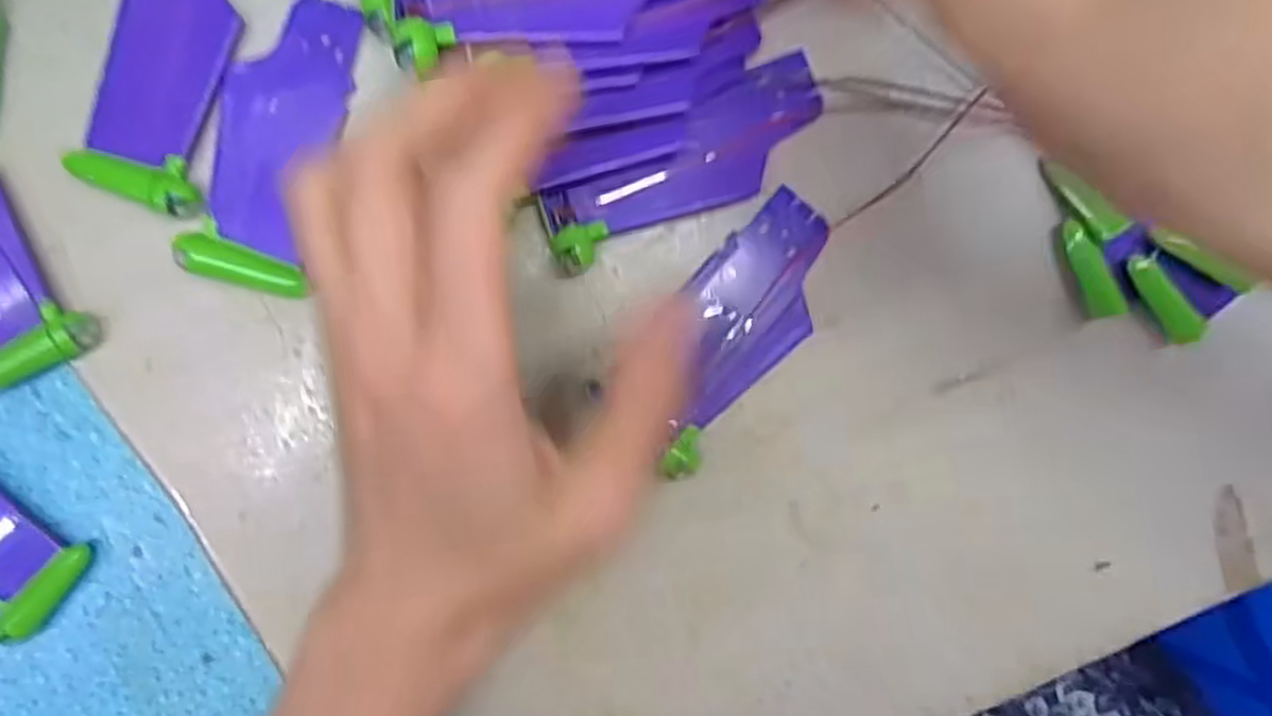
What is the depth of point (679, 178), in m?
0.236
